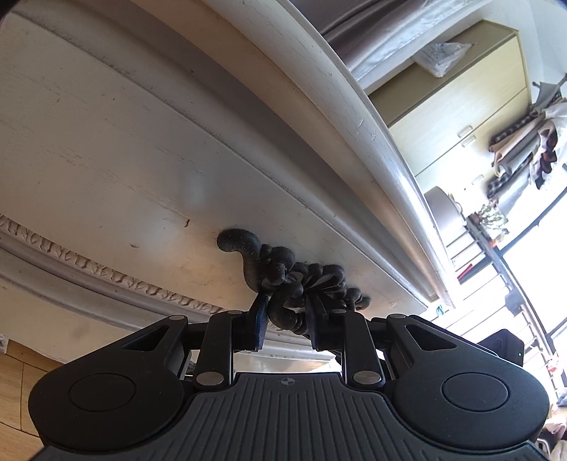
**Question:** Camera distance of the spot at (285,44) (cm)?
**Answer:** Approximately 6.5 cm

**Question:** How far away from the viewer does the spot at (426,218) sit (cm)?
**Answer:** Approximately 16.3 cm

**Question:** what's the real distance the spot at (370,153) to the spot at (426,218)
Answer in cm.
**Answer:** Approximately 8.5 cm

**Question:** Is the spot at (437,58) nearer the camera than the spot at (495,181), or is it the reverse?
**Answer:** The spot at (437,58)

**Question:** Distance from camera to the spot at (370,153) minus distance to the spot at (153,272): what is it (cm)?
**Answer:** Approximately -2.3 cm

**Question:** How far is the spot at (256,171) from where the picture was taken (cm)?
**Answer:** Approximately 11.4 cm

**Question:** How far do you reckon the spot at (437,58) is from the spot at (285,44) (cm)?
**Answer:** Approximately 117.3 cm

